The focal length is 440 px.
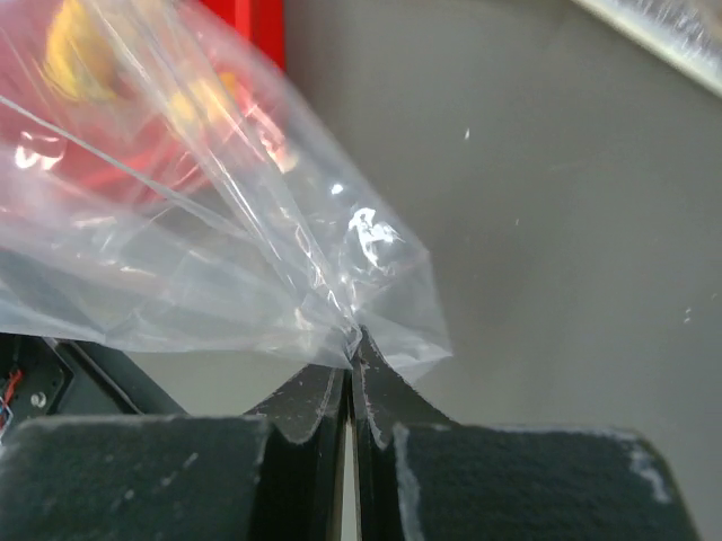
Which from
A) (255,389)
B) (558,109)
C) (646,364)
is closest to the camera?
(646,364)

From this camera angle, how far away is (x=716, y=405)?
233 millimetres

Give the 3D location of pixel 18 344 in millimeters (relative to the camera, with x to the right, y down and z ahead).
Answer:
(-364, 74, 464)

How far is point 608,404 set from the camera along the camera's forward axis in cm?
25.3

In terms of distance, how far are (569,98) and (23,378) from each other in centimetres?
56.5

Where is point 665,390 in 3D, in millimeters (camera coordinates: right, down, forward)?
(169, 65, 243)

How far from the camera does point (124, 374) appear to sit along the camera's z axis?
16.41 inches

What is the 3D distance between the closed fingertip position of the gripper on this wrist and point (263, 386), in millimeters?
223

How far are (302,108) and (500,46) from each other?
0.550 ft

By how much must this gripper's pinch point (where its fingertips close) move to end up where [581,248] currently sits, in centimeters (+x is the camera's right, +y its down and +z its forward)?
(14.2, -3.6, 12.8)

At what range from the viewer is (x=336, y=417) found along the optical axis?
0.080 meters

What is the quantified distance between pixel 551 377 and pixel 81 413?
0.418 m

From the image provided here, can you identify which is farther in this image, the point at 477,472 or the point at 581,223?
the point at 581,223

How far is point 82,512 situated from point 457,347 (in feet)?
0.915

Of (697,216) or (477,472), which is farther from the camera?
(697,216)

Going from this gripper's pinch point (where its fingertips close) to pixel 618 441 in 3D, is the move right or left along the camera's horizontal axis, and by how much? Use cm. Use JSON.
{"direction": "right", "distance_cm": 2.4}

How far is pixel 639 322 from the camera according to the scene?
255mm

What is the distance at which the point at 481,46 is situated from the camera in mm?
337

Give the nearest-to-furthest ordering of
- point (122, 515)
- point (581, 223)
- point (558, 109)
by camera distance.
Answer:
point (122, 515)
point (581, 223)
point (558, 109)

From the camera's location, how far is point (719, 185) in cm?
25.4

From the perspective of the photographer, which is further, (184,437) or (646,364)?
(646,364)

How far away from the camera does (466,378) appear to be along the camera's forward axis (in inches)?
11.32

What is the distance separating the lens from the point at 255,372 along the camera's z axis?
13.94 inches

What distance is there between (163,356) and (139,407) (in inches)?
2.08

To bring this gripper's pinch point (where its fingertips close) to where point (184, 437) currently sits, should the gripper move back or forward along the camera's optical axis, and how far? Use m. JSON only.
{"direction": "back", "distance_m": 0.116}

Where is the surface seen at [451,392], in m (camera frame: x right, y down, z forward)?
(0.060, 0.078, 0.289)

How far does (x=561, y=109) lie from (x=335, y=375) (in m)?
0.280
